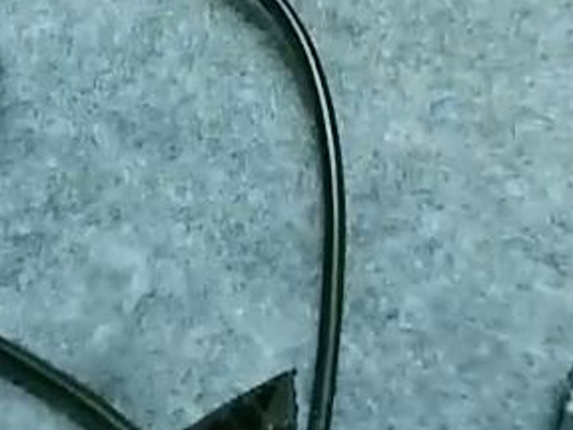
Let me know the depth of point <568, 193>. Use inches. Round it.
5 inches.
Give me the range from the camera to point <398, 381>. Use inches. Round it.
5 inches.
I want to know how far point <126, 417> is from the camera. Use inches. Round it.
6 inches.
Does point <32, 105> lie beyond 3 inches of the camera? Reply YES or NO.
YES.
